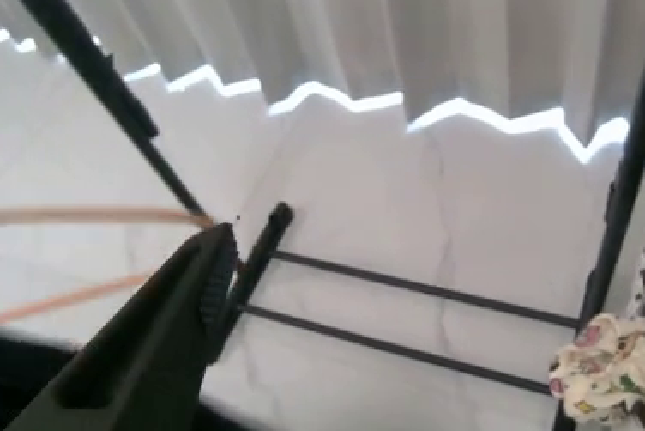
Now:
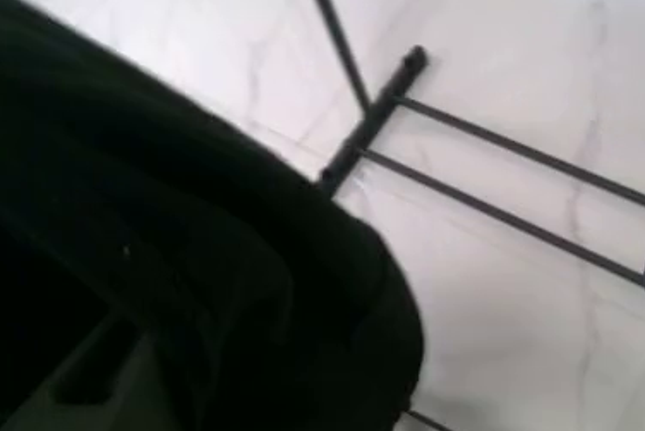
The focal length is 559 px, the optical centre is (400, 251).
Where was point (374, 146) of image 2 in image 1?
[253, 301]
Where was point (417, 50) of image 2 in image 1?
[282, 206]
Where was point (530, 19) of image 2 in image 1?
[378, 164]
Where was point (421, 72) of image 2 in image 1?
[288, 226]
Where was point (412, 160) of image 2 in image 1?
[290, 308]
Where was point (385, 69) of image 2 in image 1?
[255, 228]
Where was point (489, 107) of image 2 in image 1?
[354, 246]
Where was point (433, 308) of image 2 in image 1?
out of view
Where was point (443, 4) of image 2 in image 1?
[301, 162]
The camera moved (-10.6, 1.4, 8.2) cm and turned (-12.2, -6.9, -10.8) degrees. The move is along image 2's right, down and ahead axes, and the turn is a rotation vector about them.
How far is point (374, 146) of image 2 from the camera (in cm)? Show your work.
Match in image 1: (253, 301)
Lens distortion: small
With the camera's turn undone = (253, 301) rotated by (12.2, 6.9, 10.8) degrees = (327, 160)
Shift in x = 327 - 374 = -47 px
Pixels from centre = 327 - 400 = -73 px
Depth = (focal length · move right - pixels from centre · move ahead) / shift = (559 · (-10.6) - (-73) · 8.2) / (-47) = (-5925.4 - (-598.6)) / (-47) = -5326.8 / (-47) = 113.3 cm
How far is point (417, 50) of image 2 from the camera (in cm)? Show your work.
Match in image 1: (282, 206)
Lens distortion: small
With the camera's turn undone = (282, 206) rotated by (12.2, 6.9, 10.8) degrees = (369, 69)
Shift in x = 369 - 417 = -48 px
Pixels from centre = 369 - 400 = -31 px
Depth = (focal length · move right - pixels from centre · move ahead) / shift = (559 · (-10.6) - (-31) · 8.2) / (-48) = (-5925.4 - (-254.2)) / (-48) = -5671.2 / (-48) = 118.1 cm
